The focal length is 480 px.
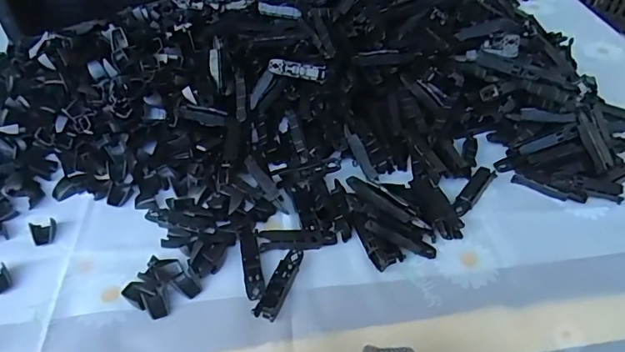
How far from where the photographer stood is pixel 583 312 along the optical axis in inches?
14.06

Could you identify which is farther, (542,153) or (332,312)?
(542,153)

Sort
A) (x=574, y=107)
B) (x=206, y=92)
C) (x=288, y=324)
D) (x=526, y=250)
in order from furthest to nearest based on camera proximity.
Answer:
(x=206, y=92)
(x=574, y=107)
(x=526, y=250)
(x=288, y=324)

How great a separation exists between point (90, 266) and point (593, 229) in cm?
43.1

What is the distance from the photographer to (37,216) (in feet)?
1.42

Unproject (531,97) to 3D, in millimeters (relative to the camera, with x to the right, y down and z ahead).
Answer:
(218, -79, 479)

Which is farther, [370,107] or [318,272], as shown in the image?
[370,107]

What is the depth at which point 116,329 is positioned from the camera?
1.172 feet

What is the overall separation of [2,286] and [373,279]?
29.5 cm

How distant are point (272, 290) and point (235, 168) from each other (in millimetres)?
130

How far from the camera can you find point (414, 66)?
0.51 meters

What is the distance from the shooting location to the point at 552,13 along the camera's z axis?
0.70 m

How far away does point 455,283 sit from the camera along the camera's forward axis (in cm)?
38.3

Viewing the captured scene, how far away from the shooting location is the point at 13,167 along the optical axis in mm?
456

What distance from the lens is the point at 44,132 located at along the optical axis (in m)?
0.49

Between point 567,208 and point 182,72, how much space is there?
403 mm

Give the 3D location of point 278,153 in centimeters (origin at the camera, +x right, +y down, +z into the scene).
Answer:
(-3.4, -2.3, 48.0)

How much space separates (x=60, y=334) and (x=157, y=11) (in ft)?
1.29

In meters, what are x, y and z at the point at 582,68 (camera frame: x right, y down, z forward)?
(0.331, -0.131, 0.586)

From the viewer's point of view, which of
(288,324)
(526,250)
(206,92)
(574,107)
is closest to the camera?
(288,324)

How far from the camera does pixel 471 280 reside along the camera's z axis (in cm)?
38.2

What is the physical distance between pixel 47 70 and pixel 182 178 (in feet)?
0.73

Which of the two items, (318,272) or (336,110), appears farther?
(336,110)
